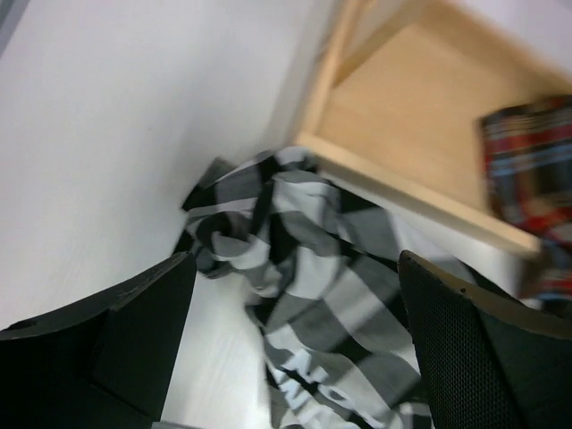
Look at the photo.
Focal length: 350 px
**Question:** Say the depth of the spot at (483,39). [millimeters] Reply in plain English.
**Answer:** The camera sees the spot at (483,39) at a depth of 426 mm.

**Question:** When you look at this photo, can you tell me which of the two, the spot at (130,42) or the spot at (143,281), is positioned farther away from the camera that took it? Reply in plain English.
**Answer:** From the camera's viewpoint, the farther of the spot at (130,42) and the spot at (143,281) is the spot at (130,42).

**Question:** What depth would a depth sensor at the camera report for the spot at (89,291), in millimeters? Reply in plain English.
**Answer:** As far as I can tell, the spot at (89,291) is 323 mm from the camera.

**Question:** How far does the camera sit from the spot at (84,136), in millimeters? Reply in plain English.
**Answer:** Along the camera's viewing axis, the spot at (84,136) is 328 mm out.

